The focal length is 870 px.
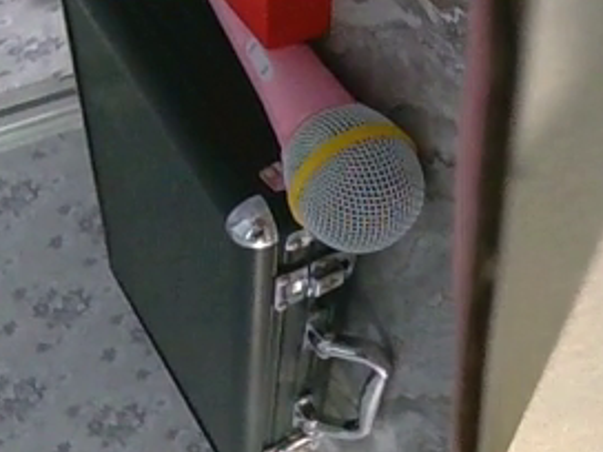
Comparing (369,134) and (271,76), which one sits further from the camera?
(271,76)

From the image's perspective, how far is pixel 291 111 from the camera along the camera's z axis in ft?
1.107

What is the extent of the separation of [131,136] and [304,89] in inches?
5.10

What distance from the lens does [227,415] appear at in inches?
20.06

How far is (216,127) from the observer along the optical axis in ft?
1.208

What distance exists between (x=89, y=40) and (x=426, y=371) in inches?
8.98

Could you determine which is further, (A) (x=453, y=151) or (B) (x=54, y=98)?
(B) (x=54, y=98)

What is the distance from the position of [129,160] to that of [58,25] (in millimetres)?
361

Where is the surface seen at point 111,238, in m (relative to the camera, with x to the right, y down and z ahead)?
(-0.124, 0.008, 0.608)

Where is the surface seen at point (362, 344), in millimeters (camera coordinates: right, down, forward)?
(31, 58, 429)

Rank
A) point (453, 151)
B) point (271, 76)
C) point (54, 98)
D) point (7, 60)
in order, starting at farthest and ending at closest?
point (54, 98) → point (7, 60) → point (271, 76) → point (453, 151)

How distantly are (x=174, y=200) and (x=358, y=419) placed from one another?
0.171 meters

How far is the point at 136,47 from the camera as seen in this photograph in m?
0.397

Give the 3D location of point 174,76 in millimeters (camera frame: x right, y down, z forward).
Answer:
(-53, -65, 385)

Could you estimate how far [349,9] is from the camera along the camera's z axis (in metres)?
0.338

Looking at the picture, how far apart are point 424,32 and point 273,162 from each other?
9.1cm

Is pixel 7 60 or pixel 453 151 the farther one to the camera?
pixel 7 60

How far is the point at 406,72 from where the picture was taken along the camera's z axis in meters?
0.318

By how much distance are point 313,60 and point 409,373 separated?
16.5cm

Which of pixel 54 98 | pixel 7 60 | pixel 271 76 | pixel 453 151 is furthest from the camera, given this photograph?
pixel 54 98

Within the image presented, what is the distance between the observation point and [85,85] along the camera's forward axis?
492 millimetres

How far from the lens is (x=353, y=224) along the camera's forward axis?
0.316 m

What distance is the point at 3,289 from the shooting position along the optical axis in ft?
2.696
